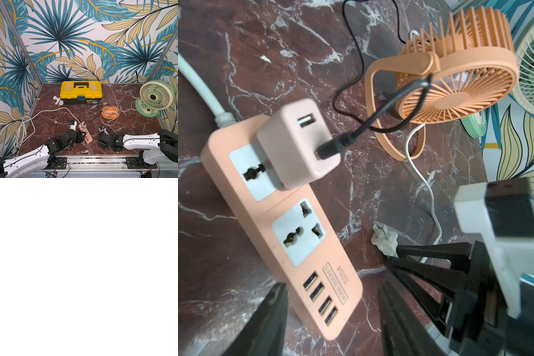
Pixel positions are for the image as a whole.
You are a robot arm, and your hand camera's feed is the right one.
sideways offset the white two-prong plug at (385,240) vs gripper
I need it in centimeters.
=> 6.5 cm to the right
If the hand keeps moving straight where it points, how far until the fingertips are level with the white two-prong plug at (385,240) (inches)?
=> 4.7 in
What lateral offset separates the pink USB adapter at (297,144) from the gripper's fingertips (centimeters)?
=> 1.8 cm to the left
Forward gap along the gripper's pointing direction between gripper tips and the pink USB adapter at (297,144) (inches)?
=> 1.5 in
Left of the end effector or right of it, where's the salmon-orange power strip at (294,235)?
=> Left
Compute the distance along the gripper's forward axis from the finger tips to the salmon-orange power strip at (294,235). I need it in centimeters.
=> 4.9 cm
